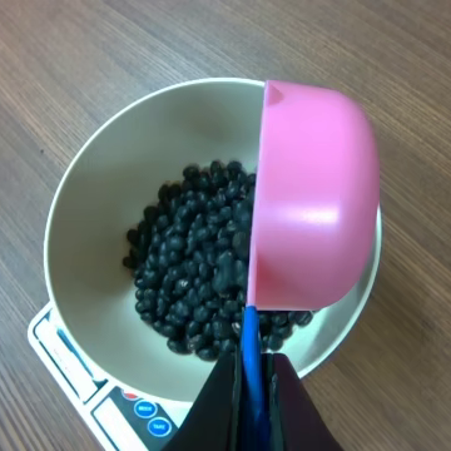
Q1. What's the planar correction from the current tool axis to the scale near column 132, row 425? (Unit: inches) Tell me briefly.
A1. Shift 3.1 inches to the left and 5.9 inches down.

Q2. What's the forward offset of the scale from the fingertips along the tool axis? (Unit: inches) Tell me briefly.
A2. 4.2 inches in the pointing direction.

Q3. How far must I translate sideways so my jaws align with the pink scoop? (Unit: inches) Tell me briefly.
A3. Roughly 0.6 inches to the right.

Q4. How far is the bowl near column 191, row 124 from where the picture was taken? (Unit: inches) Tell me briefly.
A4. Somewhere near 9.7 inches.

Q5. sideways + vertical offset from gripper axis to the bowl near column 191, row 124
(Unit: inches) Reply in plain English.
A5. 1.6 inches to the left and 0.9 inches up to line up with the bowl near column 191, row 124.

